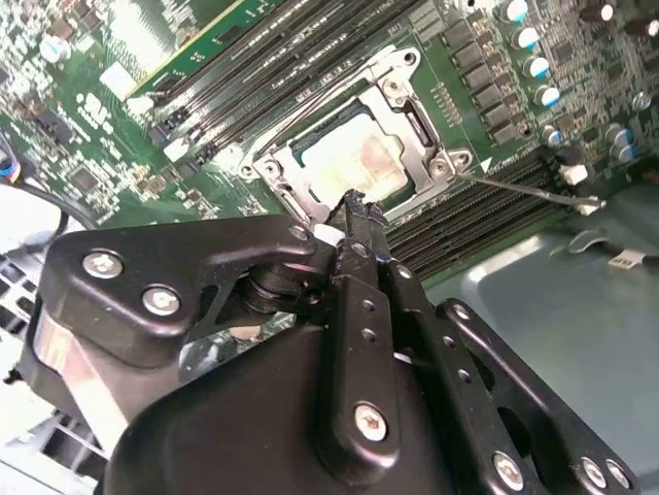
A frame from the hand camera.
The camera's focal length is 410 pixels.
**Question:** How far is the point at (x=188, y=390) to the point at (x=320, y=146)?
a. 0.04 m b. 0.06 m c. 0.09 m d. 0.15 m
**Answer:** d.

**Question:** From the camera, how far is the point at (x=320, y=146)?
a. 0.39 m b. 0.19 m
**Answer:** b.

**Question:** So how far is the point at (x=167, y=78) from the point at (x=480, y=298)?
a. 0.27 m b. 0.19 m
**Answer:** b.

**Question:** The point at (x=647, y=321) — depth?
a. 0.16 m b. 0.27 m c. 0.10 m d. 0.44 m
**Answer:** a.

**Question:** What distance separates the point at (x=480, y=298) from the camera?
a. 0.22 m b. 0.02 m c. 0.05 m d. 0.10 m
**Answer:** a.

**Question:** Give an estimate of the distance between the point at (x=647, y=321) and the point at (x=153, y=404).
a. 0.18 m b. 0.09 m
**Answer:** a.

